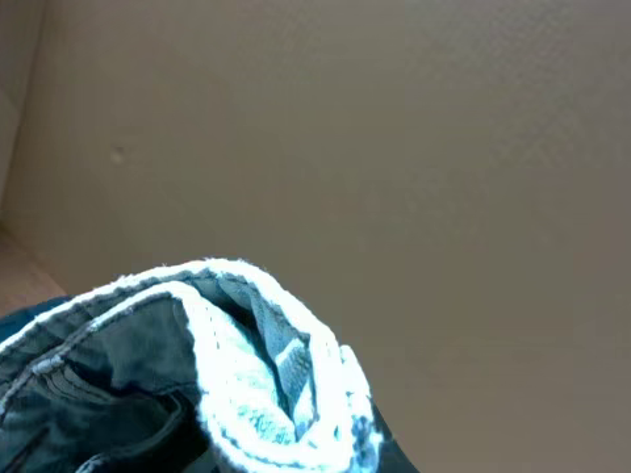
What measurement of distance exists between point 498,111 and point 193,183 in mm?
311

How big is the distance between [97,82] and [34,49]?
118 mm

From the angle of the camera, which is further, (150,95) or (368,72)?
(150,95)

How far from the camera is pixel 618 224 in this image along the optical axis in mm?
301

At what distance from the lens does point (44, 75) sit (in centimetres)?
53.7

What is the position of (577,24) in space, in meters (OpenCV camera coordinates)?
(0.179, -0.145, 0.286)

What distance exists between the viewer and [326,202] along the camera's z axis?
40.0cm

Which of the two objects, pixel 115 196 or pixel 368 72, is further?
pixel 115 196

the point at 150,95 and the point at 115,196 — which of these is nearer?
the point at 150,95

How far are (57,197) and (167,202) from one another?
0.682 ft

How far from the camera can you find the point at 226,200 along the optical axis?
0.452 metres

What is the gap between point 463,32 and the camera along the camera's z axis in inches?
12.52

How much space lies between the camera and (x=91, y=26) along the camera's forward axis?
47.9 centimetres

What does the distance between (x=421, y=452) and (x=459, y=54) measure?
1.204ft

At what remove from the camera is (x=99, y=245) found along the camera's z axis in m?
0.569

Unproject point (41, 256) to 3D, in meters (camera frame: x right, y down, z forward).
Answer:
(-0.411, 0.031, 0.641)

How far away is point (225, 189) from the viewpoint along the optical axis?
45.0 cm

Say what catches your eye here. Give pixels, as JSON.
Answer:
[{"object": "bunched waistband", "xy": [242, 375]}]
